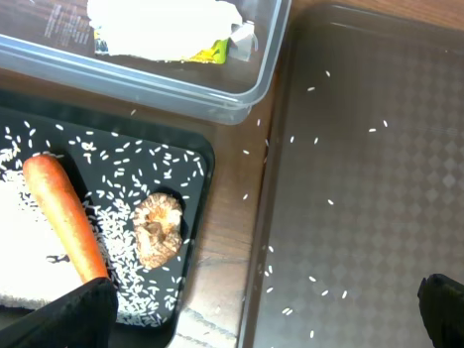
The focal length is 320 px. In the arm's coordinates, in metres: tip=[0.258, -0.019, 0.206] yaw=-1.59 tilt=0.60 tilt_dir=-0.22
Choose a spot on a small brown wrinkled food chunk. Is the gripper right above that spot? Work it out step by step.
Small brown wrinkled food chunk: pixel (158, 212)
Spot straight below the gripper: (237, 242)
Offset right in the picture ≈ -0.071 m
Offset up in the picture ≈ 0.027 m
Picture right, in the arm's axes = (cos(yaw), sin(yaw)) = (cos(-1.59), sin(-1.59)) = (-0.019, -1.000)
Picture up, in the arm's axes = (-sin(yaw), cos(yaw)) = (1.000, -0.019)
Move = offset right × picture right + offset up × picture up = -0.071 × (-0.019, -1.000) + 0.027 × (1.000, -0.019) = (0.028, 0.070) m
Goal = tip + move = (0.258, -0.019) + (0.028, 0.070) = (0.286, 0.051) m
Distance to move = √(0.028² + 0.070²) = 0.075 m
Lined up (within 0.02 m)? 0.075 ≥ 0.02, so no
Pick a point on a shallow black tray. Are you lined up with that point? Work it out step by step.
Shallow black tray: pixel (432, 181)
Spot straight below the gripper: (237, 242)
Offset right in the picture ≈ 0.201 m
Offset up in the picture ≈ 0.061 m
Picture right, in the arm's axes = (cos(yaw), sin(yaw)) = (cos(-1.59), sin(-1.59)) = (-0.019, -1.000)
Picture up, in the arm's axes = (-sin(yaw), cos(yaw)) = (1.000, -0.019)
Move = offset right × picture right + offset up × picture up = 0.201 × (-0.019, -1.000) + 0.061 × (1.000, -0.019) = (0.057, -0.202) m
Goal = tip + move = (0.258, -0.019) + (0.057, -0.202) = (0.315, -0.221) m
Distance to move = √(0.057² + (-0.202)²) = 0.210 m
Lined up (within 0.02 m)? 0.210 ≥ 0.02, so no
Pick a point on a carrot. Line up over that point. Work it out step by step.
Carrot: pixel (47, 179)
Spot straight below the gripper: (237, 242)
Offset right in the picture ≈ -0.159 m
Offset up in the picture ≈ 0.052 m
Picture right, in the arm's axes = (cos(yaw), sin(yaw)) = (cos(-1.59), sin(-1.59)) = (-0.019, -1.000)
Picture up, in the arm's axes = (-sin(yaw), cos(yaw)) = (1.000, -0.019)
Move = offset right × picture right + offset up × picture up = -0.159 × (-0.019, -1.000) + 0.052 × (1.000, -0.019) = (0.055, 0.158) m
Goal = tip + move = (0.258, -0.019) + (0.055, 0.158) = (0.313, 0.139) m
Distance to move = √(0.055² + 0.158²) = 0.167 m
Lined up before the move (within 0.02 m)? 0.167 ≥ 0.02, so no
